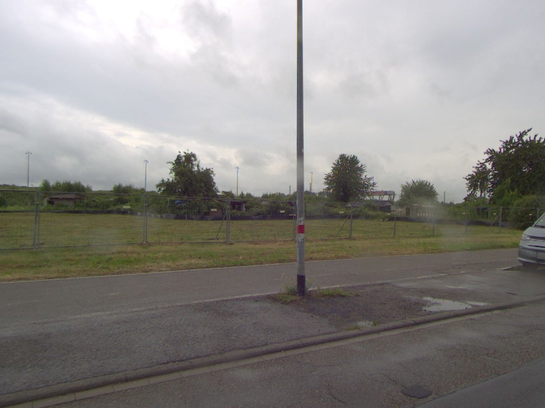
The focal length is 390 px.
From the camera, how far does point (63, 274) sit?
26.7ft

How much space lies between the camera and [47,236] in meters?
15.9

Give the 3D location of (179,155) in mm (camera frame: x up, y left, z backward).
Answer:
(6163, 12417, -51371)

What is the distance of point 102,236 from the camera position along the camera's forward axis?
16484mm

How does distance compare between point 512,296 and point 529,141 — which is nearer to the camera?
point 512,296

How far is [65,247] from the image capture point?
41.4 feet

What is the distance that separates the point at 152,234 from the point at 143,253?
641cm

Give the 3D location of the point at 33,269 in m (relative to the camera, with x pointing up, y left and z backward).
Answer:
(-1.44, 5.47, -8.77)

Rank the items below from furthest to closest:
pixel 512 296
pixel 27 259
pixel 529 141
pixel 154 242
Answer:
pixel 529 141 → pixel 154 242 → pixel 27 259 → pixel 512 296

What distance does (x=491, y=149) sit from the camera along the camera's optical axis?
55.5 meters

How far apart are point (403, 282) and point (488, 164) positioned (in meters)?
57.3

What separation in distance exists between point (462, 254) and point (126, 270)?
10.7 metres

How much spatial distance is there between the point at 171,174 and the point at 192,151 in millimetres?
4001

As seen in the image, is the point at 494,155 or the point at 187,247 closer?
the point at 187,247

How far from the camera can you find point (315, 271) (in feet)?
30.2

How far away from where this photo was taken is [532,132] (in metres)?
53.9

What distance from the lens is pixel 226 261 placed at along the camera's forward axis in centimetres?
1030

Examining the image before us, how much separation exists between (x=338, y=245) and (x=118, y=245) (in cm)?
791

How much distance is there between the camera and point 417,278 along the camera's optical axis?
9.07 metres

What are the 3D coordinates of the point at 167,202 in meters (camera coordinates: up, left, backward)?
(0.21, 12.34, -45.31)

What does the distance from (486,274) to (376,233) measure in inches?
510

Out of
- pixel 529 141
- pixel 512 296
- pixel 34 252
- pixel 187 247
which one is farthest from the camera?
pixel 529 141

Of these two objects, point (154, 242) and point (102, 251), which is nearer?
point (102, 251)
